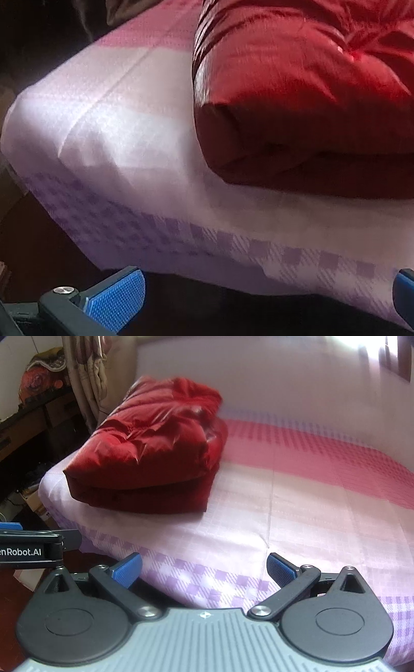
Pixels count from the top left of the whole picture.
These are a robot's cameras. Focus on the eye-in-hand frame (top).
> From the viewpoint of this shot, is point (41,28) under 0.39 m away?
No.
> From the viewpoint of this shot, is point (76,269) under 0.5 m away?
No.
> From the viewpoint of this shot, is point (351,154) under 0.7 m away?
Yes.
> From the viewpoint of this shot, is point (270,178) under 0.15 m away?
No.
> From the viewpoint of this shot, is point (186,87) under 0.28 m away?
No.
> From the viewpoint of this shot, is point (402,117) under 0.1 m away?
No.
